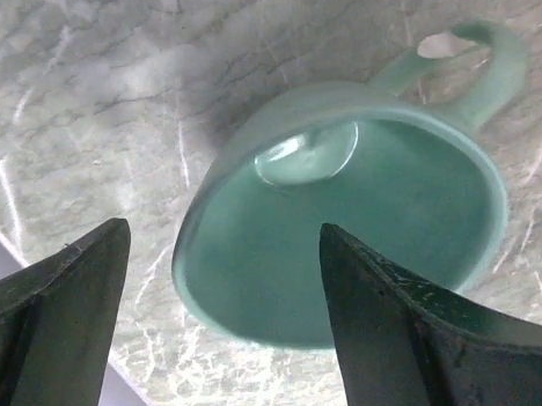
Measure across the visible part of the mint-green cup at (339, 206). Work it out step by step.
Real span ≈ 8.7 cm
Opposite edges: (173, 279), (478, 146)
Span in the image = √((478 - 173)² + (279 - 146)²) = 333 px
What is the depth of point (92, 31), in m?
0.15
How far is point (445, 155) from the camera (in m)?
0.12
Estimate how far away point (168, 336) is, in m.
0.25
